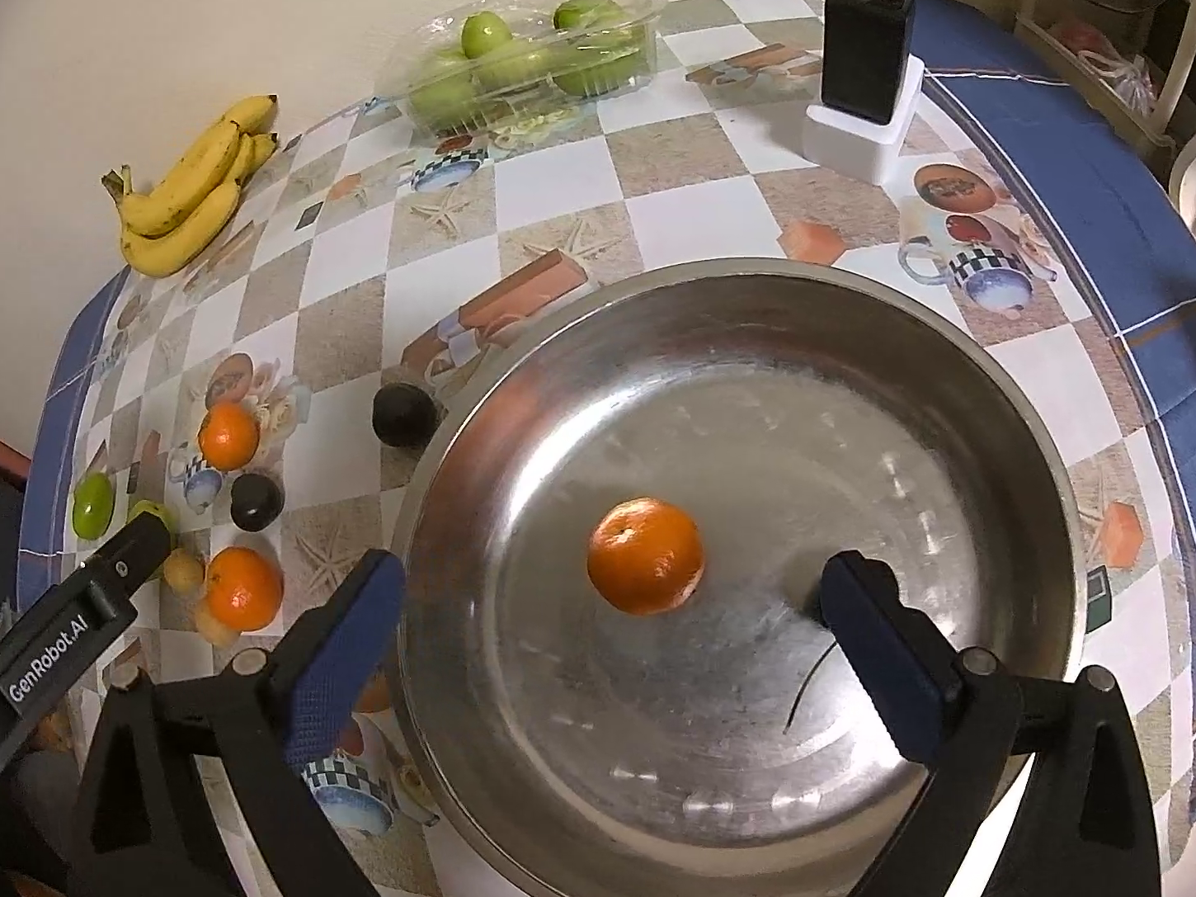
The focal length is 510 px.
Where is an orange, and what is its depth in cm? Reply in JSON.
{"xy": [646, 553], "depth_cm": 14.3}
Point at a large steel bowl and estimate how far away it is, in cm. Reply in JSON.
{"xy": [628, 766], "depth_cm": 14.4}
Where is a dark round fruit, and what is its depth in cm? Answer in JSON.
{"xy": [403, 408], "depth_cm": 19.5}
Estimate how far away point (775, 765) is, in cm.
13.4
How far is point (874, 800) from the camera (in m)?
0.118
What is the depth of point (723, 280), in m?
0.173
